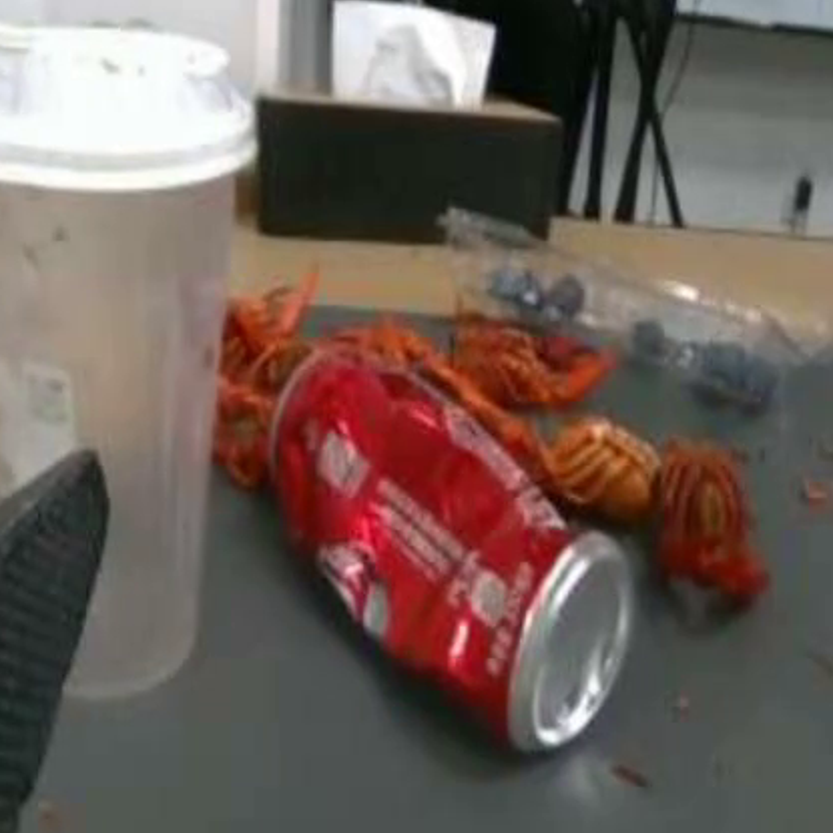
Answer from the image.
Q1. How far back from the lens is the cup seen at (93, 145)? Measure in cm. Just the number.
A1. 24.0

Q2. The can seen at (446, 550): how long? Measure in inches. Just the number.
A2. 5.7

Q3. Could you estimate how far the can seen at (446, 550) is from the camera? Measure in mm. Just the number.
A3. 301

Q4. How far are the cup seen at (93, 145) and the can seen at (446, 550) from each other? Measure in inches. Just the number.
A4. 5.4

